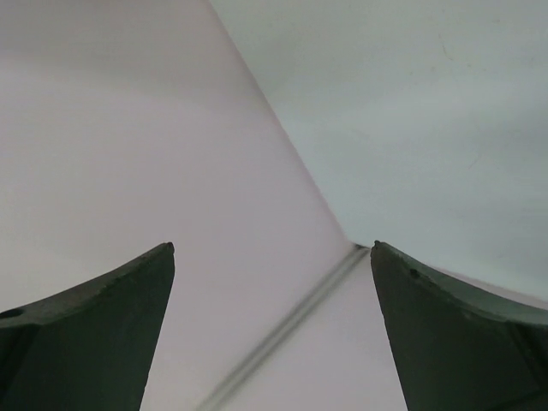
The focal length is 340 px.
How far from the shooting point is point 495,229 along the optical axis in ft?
1.463

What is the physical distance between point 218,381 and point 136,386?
70.0cm

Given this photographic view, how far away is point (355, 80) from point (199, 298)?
50.0cm

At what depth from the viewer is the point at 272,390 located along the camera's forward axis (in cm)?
66.2

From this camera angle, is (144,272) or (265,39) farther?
(265,39)

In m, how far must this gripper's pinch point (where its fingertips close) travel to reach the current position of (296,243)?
0.626

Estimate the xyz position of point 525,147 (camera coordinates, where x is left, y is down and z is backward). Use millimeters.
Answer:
(-262, -57, -343)

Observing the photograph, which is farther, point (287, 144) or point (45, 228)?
point (287, 144)

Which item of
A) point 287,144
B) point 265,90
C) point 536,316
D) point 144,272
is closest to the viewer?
point 536,316

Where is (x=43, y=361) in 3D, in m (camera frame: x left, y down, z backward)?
(0.046, 0.031, -0.064)

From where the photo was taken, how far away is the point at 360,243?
78.9 centimetres

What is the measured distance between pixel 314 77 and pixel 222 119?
8.39 inches

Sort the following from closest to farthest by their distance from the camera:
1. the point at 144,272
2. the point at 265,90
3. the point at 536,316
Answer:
the point at 536,316 → the point at 144,272 → the point at 265,90

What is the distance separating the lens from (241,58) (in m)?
0.653

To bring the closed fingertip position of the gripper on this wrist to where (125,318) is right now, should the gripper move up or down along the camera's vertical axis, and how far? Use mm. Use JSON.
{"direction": "down", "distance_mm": 17}

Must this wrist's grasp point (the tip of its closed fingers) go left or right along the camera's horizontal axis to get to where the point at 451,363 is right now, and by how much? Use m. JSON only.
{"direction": "right", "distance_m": 0.045}

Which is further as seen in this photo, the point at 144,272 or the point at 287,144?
the point at 287,144

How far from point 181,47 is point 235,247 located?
1.304ft

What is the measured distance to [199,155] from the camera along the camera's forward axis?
0.640 metres

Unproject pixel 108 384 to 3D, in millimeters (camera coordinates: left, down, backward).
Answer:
(45, 49, -88)

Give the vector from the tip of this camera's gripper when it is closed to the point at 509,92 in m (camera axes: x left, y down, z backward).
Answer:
(-0.231, -0.125, -0.171)

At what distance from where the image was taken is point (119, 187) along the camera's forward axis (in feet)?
1.906

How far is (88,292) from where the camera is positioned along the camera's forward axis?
0.289 feet

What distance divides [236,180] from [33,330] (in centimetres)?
62.4

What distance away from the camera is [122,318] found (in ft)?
0.317

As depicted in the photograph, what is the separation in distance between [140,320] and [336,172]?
58.4 centimetres

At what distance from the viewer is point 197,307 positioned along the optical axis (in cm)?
67.4
